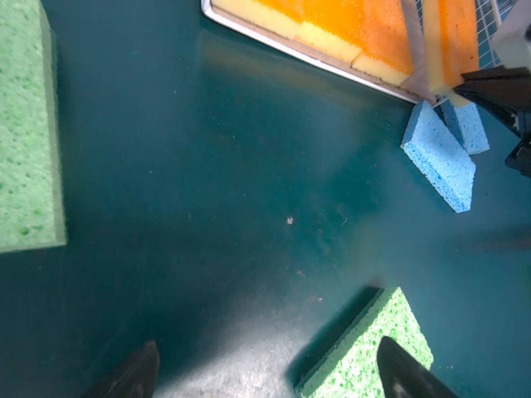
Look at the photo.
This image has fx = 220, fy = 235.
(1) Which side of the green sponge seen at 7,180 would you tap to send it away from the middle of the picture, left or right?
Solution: right
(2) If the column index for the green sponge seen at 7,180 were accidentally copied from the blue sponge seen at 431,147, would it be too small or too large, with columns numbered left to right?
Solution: too large
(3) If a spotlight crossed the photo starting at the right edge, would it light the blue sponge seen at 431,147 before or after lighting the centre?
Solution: before
